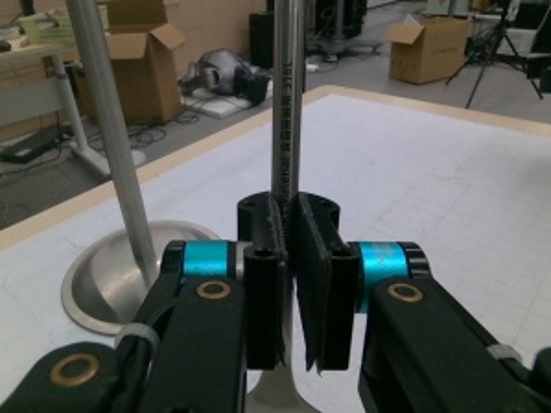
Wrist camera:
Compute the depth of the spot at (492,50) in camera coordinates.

About 247.5 centimeters.

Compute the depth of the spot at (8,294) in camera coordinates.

About 33.1 centimeters.

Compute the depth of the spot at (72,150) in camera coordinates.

About 202.3 centimeters.

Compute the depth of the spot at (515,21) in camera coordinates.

About 315.2 centimeters.

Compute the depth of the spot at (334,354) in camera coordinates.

About 8.4 centimeters.

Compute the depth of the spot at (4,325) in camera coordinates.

About 30.3 centimeters.

